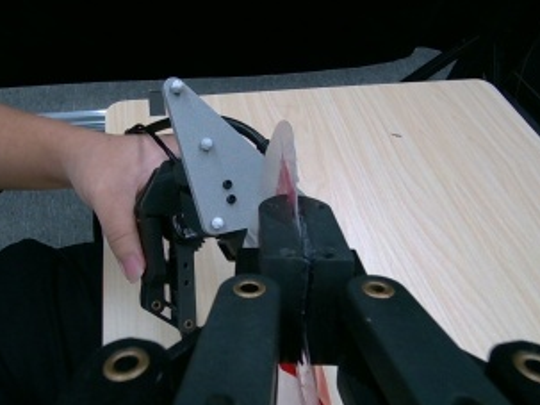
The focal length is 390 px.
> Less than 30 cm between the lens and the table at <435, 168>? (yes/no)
No.
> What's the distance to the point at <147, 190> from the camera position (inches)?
Approx. 8.6 in.
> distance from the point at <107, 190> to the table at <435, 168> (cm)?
Approx. 41.3 cm.
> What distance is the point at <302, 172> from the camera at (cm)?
Approx. 47.3 cm.
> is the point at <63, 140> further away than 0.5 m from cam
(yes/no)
No.
